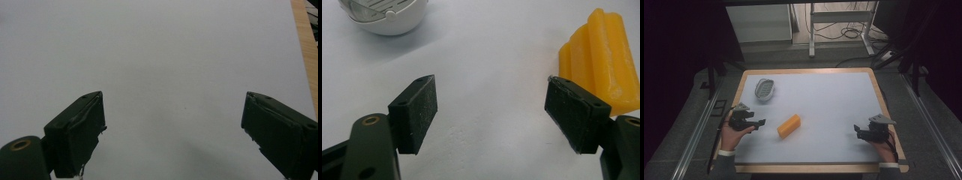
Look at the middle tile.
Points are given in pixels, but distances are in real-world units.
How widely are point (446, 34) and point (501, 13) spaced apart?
0.091m

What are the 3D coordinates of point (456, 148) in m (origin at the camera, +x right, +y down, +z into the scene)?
(-0.022, 0.056, 0.153)

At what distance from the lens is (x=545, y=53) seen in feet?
0.723

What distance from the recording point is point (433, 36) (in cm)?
21.0

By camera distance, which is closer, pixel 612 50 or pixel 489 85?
pixel 612 50

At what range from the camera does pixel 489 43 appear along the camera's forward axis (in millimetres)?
215

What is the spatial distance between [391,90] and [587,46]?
8.20 inches

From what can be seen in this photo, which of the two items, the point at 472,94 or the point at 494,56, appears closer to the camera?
the point at 472,94

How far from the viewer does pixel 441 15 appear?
0.228 metres

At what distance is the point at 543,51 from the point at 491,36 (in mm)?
75

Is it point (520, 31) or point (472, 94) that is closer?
point (472, 94)

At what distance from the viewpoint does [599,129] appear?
0.073 m

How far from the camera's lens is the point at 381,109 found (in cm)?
16.2

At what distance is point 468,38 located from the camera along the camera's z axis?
0.707 feet

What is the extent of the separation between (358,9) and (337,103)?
0.327ft

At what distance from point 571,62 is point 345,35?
0.270 metres

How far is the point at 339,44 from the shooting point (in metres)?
0.189

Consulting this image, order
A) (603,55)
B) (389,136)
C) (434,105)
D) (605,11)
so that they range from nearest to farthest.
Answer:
(389,136), (434,105), (603,55), (605,11)

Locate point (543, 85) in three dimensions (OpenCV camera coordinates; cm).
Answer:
(7.7, -0.5, 19.7)

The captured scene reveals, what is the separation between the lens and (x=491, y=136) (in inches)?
6.39

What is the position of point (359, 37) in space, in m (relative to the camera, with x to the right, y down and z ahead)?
(-0.148, -0.064, 0.197)

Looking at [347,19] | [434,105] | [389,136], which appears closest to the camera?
[389,136]

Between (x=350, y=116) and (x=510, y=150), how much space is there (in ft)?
0.522
